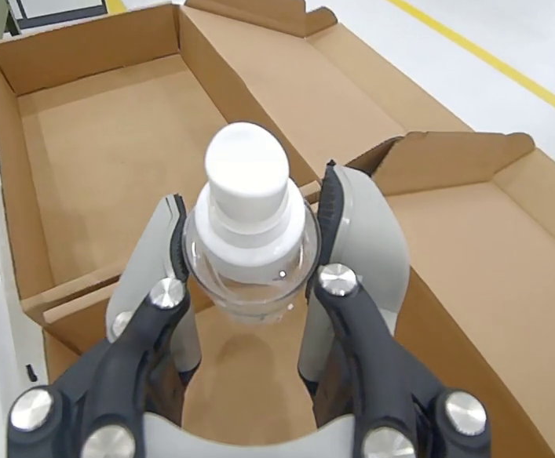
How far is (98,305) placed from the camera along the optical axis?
0.22m

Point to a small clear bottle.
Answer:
[248,225]

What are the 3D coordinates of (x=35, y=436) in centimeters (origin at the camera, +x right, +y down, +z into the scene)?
(-4.3, 3.7, 6.7)

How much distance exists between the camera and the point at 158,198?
344 millimetres

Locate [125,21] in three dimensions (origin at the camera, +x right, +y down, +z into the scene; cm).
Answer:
(-17.7, -24.0, 40.6)

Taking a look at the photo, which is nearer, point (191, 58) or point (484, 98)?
point (191, 58)

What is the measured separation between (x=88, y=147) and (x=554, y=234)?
18.33 inches

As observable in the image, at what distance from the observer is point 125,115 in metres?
0.40

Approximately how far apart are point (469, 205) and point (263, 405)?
23.5 cm

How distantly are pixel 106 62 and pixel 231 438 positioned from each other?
421 mm

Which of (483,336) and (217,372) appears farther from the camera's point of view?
(217,372)

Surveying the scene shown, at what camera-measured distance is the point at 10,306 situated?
194mm

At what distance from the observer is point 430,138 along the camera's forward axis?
275 millimetres

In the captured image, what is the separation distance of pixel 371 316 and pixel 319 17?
1.826ft

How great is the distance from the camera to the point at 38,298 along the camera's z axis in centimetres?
21.9

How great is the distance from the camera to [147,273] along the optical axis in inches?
3.90

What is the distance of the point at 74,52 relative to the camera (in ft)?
1.33

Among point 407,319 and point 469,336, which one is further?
point 407,319
